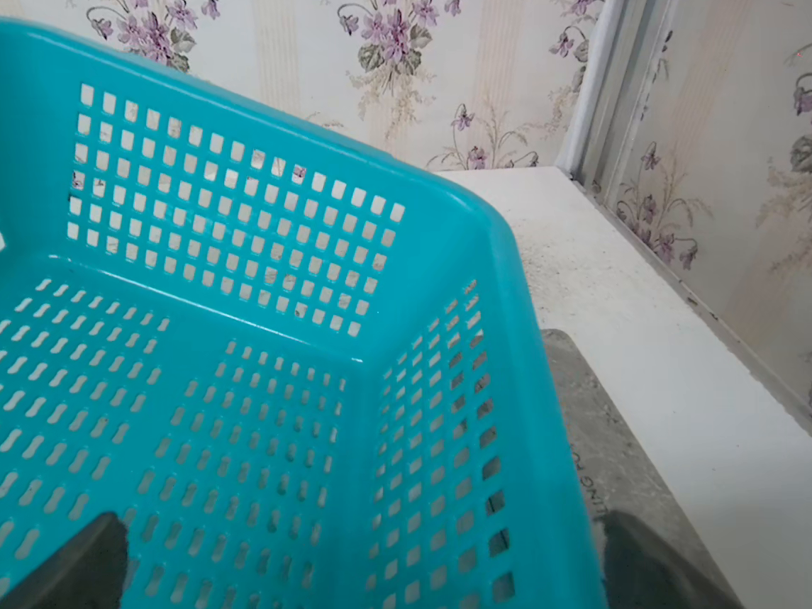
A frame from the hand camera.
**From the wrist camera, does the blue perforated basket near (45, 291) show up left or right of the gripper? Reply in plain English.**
With the gripper as reference, the blue perforated basket sits to the left.

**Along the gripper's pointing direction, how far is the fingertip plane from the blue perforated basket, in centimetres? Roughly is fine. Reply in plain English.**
The gripper's remaining advance to be level with the blue perforated basket is 16 cm.

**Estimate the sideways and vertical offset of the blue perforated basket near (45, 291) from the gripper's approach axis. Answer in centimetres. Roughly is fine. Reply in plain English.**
To center the blue perforated basket near (45, 291) on the tool axis, the gripper moves 17 cm to the left and 4 cm down.

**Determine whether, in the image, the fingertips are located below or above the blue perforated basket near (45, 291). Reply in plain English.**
The fingertips appear below the blue perforated basket near (45, 291) in the image.

